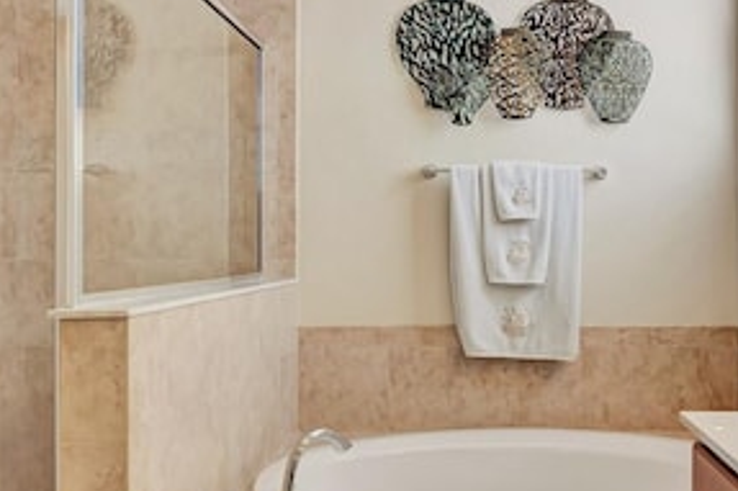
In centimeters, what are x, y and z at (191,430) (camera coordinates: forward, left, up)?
(164, 37, -41)

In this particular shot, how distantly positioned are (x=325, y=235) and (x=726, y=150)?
1389mm

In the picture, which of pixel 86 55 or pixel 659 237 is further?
pixel 659 237

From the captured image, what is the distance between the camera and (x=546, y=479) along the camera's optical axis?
7.05 ft

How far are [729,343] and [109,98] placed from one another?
1.97m

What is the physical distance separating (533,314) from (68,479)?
1.43 meters

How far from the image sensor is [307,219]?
8.09 feet

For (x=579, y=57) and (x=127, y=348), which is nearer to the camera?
(x=127, y=348)

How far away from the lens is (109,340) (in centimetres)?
138

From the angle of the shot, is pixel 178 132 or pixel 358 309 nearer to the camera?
pixel 178 132

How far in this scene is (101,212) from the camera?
1.52 m

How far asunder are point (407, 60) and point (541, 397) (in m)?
1.21

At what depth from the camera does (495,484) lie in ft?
7.15

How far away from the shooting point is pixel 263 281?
7.77 ft

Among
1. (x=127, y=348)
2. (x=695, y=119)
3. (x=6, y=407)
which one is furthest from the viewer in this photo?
(x=695, y=119)

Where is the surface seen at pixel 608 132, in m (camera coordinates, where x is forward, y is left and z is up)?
(2.30, -0.81, 0.38)

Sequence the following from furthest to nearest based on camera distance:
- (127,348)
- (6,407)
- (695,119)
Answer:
(695,119) > (6,407) > (127,348)

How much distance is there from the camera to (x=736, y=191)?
2.25 meters

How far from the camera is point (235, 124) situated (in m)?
2.25

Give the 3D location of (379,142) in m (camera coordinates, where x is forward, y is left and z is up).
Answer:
(2.42, -0.05, 0.34)

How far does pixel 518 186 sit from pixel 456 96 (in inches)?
14.3

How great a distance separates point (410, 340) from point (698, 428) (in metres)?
1.44

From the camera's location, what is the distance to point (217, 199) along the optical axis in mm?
2117
